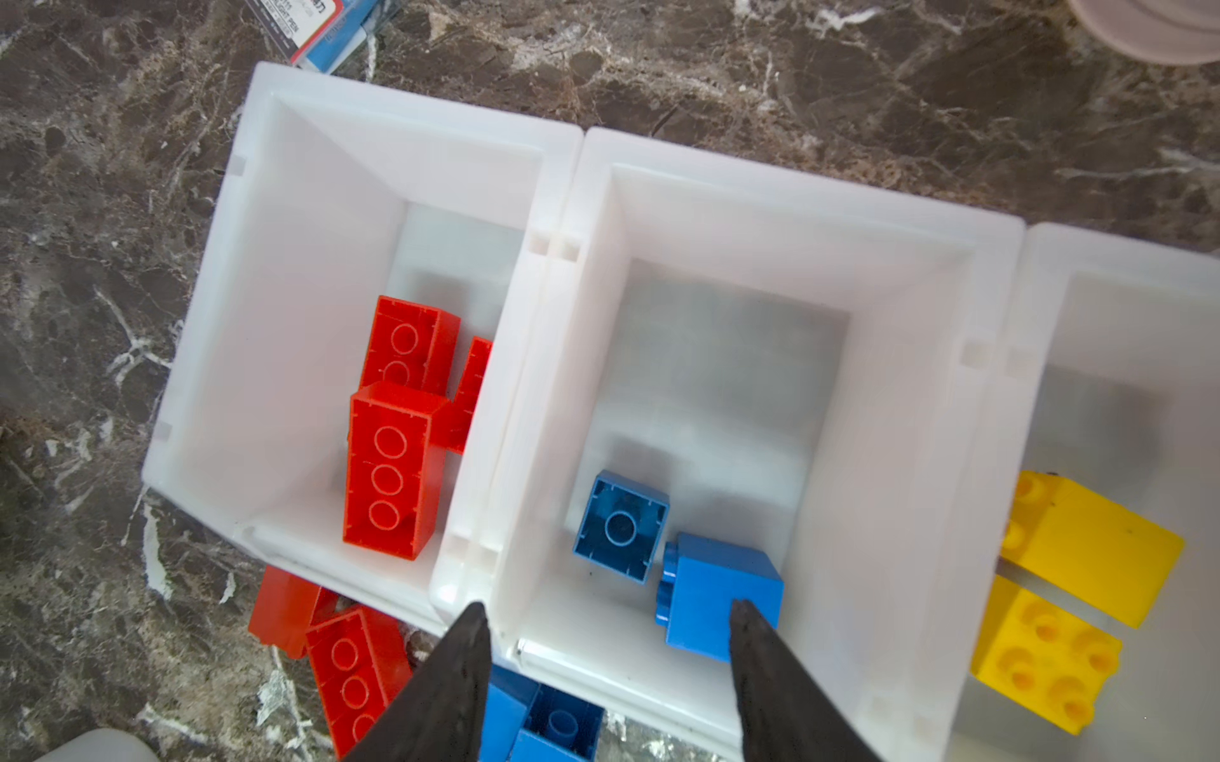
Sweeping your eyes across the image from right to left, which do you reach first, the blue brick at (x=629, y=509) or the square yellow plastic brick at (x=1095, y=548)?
the square yellow plastic brick
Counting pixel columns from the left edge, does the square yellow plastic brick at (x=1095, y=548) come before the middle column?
no
